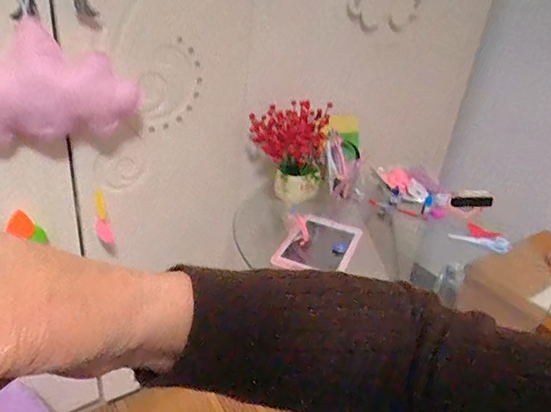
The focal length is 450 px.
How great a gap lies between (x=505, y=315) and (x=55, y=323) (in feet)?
3.582

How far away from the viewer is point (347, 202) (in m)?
1.141

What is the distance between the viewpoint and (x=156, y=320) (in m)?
0.204

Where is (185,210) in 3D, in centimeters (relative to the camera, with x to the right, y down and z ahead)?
(-21.8, 1.2, 108.4)

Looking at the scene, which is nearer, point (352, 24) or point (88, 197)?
point (88, 197)

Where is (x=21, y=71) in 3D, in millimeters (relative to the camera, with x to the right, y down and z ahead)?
(-412, -220, 730)

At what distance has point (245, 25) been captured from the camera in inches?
40.67

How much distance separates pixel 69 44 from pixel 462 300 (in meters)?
0.998

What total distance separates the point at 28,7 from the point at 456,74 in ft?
2.270

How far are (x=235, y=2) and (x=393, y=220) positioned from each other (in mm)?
662

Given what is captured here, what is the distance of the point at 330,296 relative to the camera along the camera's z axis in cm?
30.3

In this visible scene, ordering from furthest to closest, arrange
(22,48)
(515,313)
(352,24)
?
1. (352,24)
2. (515,313)
3. (22,48)

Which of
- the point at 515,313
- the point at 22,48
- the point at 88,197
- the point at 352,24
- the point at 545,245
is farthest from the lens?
the point at 352,24

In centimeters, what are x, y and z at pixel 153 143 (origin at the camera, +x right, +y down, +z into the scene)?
(-27.1, -14.0, 100.0)

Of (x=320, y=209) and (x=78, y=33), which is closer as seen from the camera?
(x=78, y=33)

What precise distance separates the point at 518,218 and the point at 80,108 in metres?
1.111

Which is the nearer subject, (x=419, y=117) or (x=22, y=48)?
(x=22, y=48)

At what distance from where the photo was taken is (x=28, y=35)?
725 millimetres

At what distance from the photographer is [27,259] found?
6.93 inches

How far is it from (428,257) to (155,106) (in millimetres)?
856

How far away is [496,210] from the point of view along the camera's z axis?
1219mm

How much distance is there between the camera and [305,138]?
1107 mm

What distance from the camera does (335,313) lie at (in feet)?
0.997
